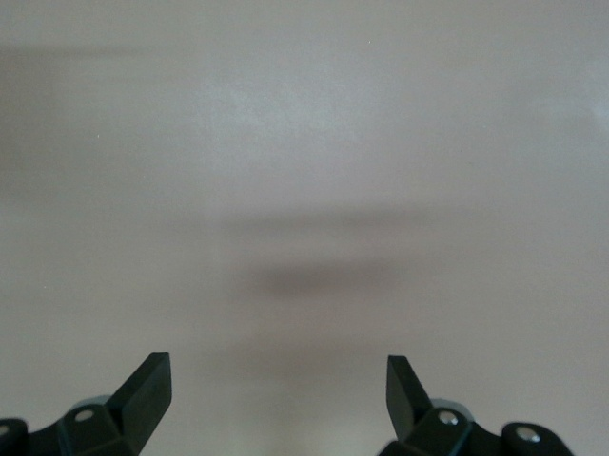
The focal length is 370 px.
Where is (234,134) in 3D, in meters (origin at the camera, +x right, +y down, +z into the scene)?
(-0.101, -0.133, 0.514)

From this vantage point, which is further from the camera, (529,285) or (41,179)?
(529,285)

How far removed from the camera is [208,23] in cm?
48.8

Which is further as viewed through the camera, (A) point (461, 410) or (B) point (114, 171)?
(A) point (461, 410)

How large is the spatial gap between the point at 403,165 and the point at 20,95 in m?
0.541

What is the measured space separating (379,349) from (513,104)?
1.334 feet

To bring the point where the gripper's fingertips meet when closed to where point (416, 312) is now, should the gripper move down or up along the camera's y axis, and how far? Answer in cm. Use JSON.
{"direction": "down", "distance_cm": 6.7}

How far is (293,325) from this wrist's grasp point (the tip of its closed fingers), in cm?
40.9

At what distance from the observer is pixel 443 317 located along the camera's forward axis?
564mm

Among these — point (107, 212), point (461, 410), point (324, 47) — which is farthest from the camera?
point (461, 410)

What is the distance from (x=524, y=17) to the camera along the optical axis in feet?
1.611

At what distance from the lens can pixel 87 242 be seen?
0.538 meters

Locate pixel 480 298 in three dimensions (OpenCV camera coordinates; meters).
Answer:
(0.265, 0.106, 0.560)

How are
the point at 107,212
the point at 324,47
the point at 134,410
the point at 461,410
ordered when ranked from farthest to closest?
the point at 461,410 > the point at 107,212 > the point at 324,47 > the point at 134,410

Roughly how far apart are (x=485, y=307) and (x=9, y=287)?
0.724 meters

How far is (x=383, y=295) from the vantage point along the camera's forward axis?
557 mm

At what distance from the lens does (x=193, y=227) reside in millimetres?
536

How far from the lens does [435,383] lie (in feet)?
1.913

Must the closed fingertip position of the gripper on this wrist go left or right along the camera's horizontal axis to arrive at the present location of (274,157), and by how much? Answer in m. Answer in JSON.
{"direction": "left", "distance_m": 0.035}

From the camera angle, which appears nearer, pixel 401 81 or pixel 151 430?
pixel 151 430

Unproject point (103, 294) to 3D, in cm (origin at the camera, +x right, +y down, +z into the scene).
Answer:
(-30.7, 9.8, 55.2)

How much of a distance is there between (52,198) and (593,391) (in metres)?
0.886

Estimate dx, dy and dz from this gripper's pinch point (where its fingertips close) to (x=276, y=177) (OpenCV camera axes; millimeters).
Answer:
(-33, -134, 361)

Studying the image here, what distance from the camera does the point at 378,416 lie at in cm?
59.2

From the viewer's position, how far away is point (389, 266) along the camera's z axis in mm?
549

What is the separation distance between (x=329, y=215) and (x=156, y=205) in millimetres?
250

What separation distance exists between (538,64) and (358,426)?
60.4 cm
